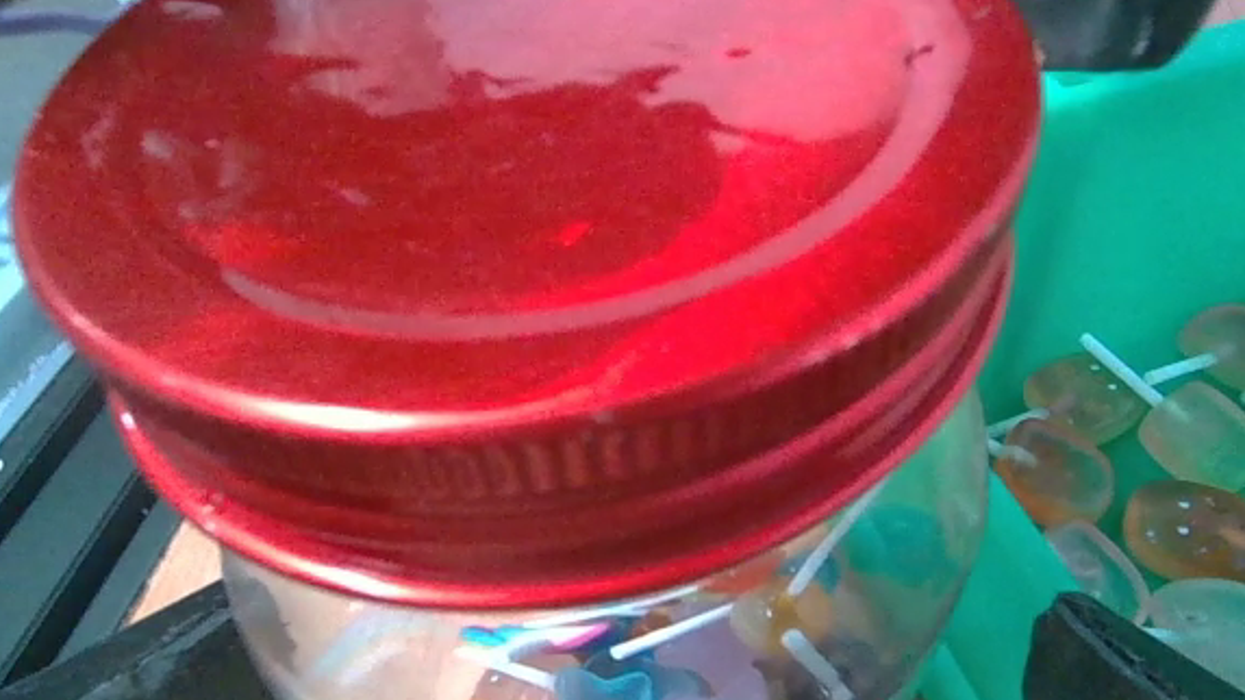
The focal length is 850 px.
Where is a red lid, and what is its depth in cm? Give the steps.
Location: (516, 235)
Edge pixels: (18, 228), (1004, 228)
Size in the image = 1004 - 18 = 986 px
Actual size ≈ 5.4 cm
Depth = focal length · actual size / size in the image = 850 · 5.4 / 986 = 4.7 cm
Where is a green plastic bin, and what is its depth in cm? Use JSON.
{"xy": [1191, 185], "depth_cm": 16.3}
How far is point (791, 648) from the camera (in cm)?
6.6
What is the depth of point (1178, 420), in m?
0.173
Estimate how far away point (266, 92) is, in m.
0.054
